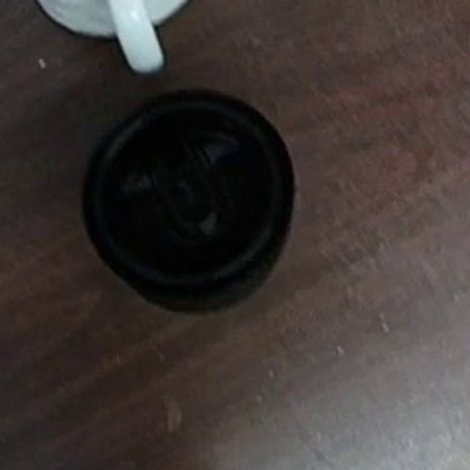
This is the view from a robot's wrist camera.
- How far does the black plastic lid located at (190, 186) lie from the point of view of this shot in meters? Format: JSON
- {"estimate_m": 0.283}
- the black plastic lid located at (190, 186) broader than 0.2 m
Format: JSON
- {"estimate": false}
